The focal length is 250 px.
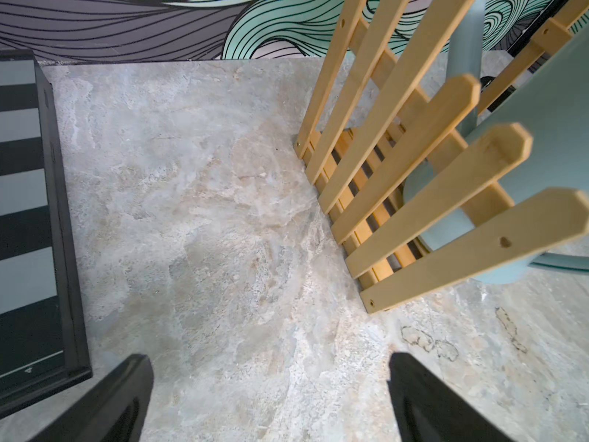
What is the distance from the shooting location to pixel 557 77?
186 millimetres

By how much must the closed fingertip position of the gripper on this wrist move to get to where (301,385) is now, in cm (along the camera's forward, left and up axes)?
(10.9, -1.5, -7.4)

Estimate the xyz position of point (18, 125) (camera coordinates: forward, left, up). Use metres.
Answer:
(0.197, 0.246, 0.080)

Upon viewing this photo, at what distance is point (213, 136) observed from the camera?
299 mm

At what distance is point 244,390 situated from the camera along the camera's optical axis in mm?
189

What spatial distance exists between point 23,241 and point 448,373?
36.8cm

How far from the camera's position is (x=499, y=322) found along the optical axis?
0.287 metres

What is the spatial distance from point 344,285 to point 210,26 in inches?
15.37

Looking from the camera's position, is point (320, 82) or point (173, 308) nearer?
point (173, 308)

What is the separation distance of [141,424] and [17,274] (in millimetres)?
154

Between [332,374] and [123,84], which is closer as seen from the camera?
[332,374]

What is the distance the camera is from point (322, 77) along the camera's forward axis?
0.811 ft

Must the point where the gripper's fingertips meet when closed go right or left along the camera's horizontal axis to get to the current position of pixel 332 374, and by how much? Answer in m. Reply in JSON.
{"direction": "right", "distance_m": 0.041}

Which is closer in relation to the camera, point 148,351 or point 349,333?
point 148,351

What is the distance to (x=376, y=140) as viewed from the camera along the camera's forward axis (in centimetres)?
20.5

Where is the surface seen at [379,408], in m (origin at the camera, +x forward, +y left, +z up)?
(0.213, -0.070, -0.146)

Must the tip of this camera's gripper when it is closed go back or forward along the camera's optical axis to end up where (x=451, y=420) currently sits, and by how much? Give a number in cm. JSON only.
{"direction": "back", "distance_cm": 2.6}

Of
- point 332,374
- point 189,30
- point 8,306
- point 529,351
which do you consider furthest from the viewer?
point 189,30

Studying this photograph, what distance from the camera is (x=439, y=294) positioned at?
0.282 metres

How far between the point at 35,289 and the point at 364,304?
26.5 cm

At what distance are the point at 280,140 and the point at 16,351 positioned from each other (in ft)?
0.982

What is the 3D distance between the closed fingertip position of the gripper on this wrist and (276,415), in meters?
0.130

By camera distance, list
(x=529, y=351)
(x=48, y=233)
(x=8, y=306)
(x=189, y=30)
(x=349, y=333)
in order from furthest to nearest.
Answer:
(x=189, y=30)
(x=529, y=351)
(x=349, y=333)
(x=48, y=233)
(x=8, y=306)

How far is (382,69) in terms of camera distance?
18.8 cm

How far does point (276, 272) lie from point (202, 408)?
0.117m

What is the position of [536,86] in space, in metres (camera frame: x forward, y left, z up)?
(0.199, -0.172, 0.090)

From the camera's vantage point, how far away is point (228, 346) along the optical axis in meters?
0.200
